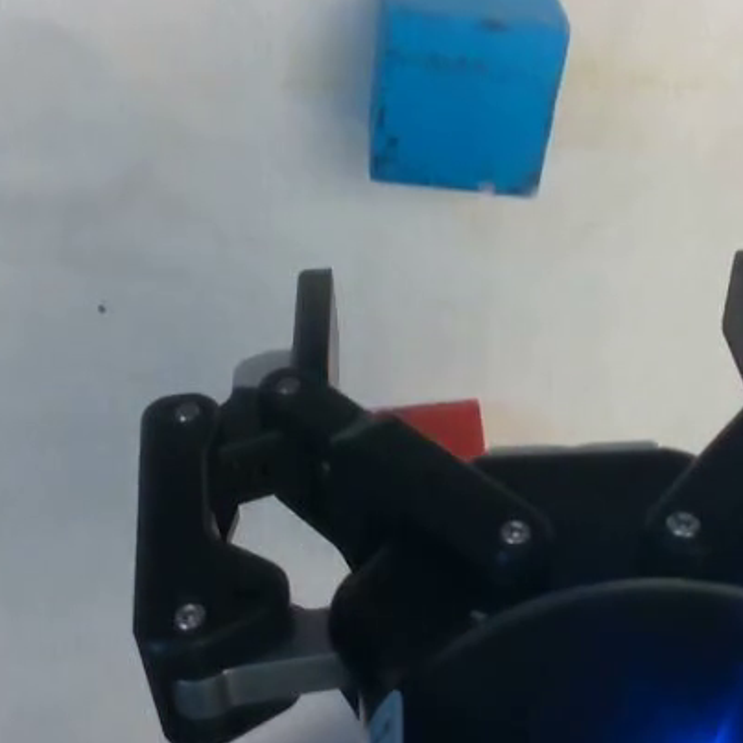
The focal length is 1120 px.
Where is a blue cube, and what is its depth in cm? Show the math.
Pixel: (467, 85)
Edge pixels: (372, 75), (558, 92)
Size in pixels = √((558 - 372)² + (92 - 75)²) = 187 px
Physical size ≈ 5.1 cm
Distance = focal length · physical size / size in pixels = 1120 · 5.1 / 187 = 30.5 cm
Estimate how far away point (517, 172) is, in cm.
32.1
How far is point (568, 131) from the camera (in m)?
0.368
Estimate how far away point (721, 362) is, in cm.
42.0
